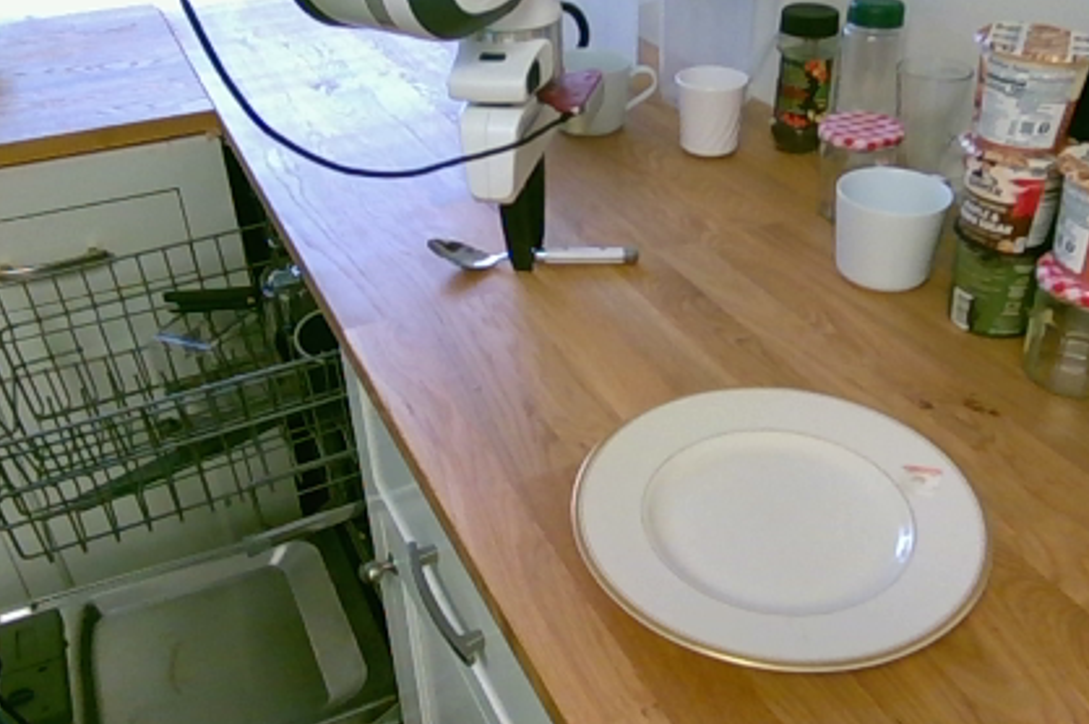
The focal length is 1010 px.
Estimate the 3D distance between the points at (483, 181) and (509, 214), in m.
0.081
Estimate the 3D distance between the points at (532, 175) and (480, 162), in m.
0.136
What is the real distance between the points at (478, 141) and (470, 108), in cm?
2.8
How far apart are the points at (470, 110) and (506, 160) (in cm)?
4.8
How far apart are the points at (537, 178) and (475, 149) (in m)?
0.142
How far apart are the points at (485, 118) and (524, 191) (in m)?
0.098
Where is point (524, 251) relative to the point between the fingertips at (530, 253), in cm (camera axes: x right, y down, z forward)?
-0.1, 0.1, -4.0
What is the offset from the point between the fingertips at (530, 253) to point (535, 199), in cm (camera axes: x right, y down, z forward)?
0.5, -5.1, -0.4
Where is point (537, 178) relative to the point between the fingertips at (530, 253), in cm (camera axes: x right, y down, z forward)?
0.9, -6.8, -1.6
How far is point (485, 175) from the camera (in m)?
0.801
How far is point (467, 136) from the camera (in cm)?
79.2
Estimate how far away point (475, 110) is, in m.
0.792
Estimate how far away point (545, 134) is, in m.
0.899
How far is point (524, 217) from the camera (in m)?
0.881
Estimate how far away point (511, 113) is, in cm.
78.6
